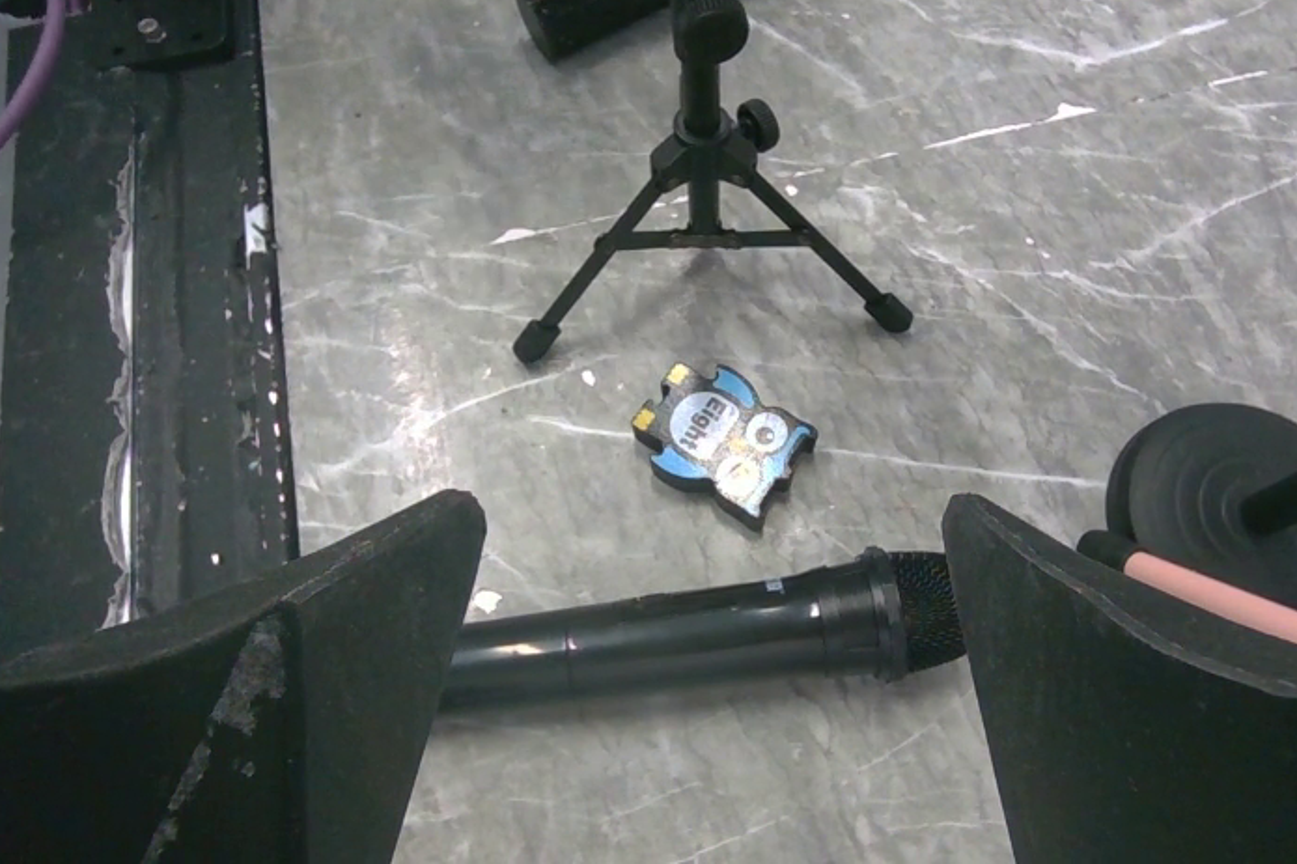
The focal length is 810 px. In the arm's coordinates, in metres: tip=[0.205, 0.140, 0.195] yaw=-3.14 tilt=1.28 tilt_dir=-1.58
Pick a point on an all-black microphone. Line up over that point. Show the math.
All-black microphone: pixel (863, 616)
Spot straight below the gripper: (715, 635)
Offset right in the picture ≈ 0.053 m
Offset up in the picture ≈ 0.007 m
Picture right, in the arm's axes = (cos(yaw), sin(yaw)) = (cos(-3.14), sin(-3.14)) = (-1.000, -0.002)
Picture up, in the arm's axes = (-sin(yaw), cos(yaw)) = (0.002, -1.000)
Move = offset right × picture right + offset up × picture up = 0.053 × (-1.000, -0.002) + 0.007 × (0.002, -1.000) = (-0.053, -0.007) m
Target = tip + move = (0.205, 0.140) + (-0.053, -0.007) = (0.152, 0.133) m
Distance to move = √((-0.053)² + (-0.007)²) = 0.053 m
Lined up before moving (within 0.02 m)? 0.053 ≥ 0.02, so no
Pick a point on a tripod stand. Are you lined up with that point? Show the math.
Tripod stand: pixel (708, 155)
Spot straight below the gripper: (715, 635)
Offset right in the picture ≈ -0.005 m
Offset up in the picture ≈ 0.176 m
Picture right, in the arm's axes = (cos(yaw), sin(yaw)) = (cos(-3.14), sin(-3.14)) = (-1.000, -0.002)
Picture up, in the arm's axes = (-sin(yaw), cos(yaw)) = (0.002, -1.000)
Move = offset right × picture right + offset up × picture up = -0.005 × (-1.000, -0.002) + 0.176 × (0.002, -1.000) = (0.005, -0.176) m
Target = tip + move = (0.205, 0.140) + (0.005, -0.176) = (0.210, -0.036) m
Distance to move = √(0.005² + (-0.176)²) = 0.176 m
Lined up (within 0.02 m)? 0.176 ≥ 0.02, so no
